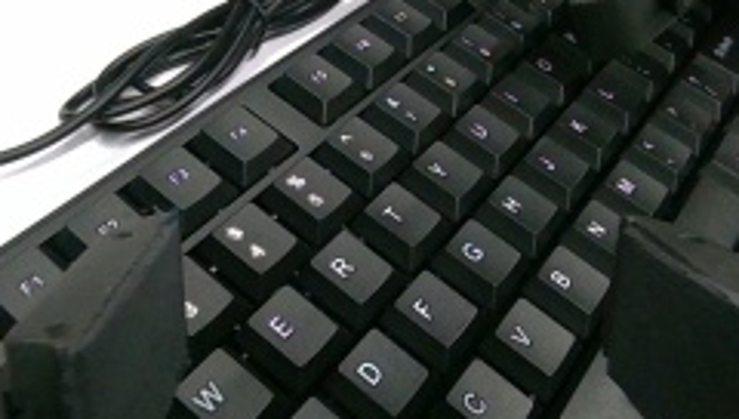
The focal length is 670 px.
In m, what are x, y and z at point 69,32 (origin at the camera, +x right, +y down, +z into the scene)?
(-0.091, -0.053, 0.198)

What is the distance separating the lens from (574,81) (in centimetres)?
19.7

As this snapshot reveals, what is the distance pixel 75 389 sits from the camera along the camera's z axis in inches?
2.49

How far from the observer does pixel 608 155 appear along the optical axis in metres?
0.184

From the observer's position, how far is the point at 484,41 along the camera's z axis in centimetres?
19.7

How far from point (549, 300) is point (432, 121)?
0.177 feet

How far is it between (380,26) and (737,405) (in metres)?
0.146

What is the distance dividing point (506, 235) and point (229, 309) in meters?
0.068

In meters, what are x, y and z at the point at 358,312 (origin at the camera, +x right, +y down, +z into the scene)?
(-0.002, 0.021, 0.137)

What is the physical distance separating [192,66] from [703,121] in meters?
0.146

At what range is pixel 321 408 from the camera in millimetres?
122

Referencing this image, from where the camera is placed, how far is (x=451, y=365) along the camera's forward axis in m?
0.136

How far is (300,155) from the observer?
0.160 meters

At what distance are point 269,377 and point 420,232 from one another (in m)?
0.047

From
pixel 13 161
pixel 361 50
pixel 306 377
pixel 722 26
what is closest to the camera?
pixel 306 377

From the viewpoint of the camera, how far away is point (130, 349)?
0.250 feet

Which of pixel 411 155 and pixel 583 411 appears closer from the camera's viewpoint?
pixel 583 411

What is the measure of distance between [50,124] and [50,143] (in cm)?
2.0

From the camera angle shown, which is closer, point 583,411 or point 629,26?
point 583,411

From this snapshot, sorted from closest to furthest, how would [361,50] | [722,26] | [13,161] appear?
[13,161]
[361,50]
[722,26]

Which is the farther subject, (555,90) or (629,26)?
(555,90)

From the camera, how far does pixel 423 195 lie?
162 mm

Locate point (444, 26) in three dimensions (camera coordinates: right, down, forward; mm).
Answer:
(22, -55, 201)
